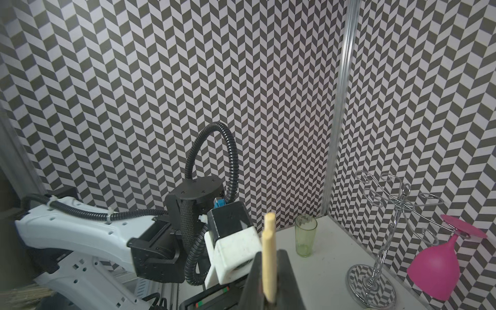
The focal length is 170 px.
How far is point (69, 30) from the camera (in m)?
0.391
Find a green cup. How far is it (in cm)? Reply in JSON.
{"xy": [305, 223], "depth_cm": 70.6}
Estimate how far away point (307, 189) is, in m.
0.830
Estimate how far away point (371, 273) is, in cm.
61.9
